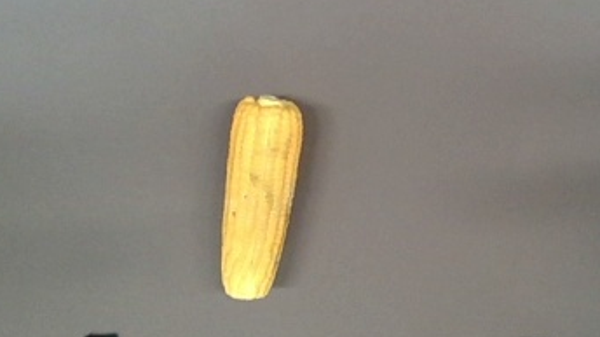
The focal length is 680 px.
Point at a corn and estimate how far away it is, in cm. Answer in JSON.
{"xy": [267, 128], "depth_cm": 47.0}
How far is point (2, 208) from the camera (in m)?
0.534
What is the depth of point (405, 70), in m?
0.504
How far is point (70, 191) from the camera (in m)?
0.530
